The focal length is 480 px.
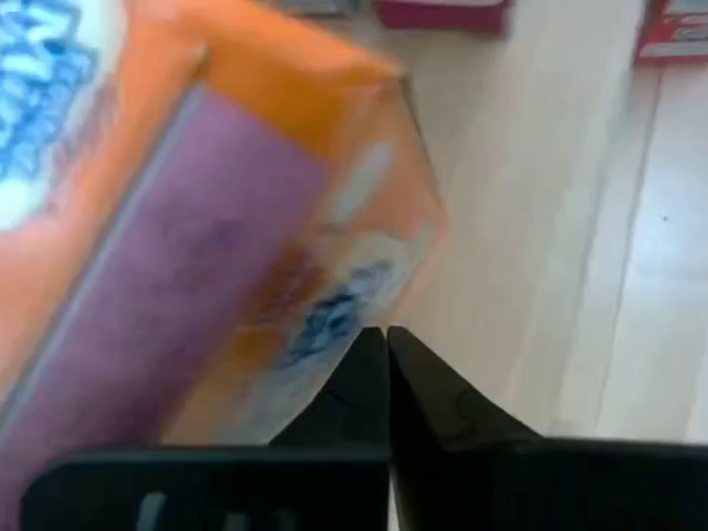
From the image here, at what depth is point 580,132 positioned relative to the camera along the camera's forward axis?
0.459 ft

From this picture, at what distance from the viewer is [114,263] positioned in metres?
0.059

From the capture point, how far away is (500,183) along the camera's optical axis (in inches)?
5.61

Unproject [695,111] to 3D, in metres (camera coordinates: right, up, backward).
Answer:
(0.183, 0.083, -0.263)

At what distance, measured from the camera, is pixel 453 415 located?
66 mm

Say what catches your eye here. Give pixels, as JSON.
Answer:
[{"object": "orange box", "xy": [342, 316]}]

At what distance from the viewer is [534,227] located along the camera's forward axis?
5.50 inches

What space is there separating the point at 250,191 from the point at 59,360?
0.109 ft

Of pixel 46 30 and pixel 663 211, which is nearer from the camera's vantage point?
pixel 46 30

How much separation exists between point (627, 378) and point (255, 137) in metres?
0.268

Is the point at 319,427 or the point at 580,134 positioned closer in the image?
the point at 319,427

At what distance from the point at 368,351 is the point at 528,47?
0.109m

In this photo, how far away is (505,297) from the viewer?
0.457 feet

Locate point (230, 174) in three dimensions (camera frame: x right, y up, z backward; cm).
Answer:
(-1.6, 1.2, -6.0)

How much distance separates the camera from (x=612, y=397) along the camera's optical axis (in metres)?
0.262

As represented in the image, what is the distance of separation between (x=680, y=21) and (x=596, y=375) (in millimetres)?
177

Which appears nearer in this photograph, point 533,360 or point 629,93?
point 533,360

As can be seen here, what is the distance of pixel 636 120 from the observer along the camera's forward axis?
0.881 feet
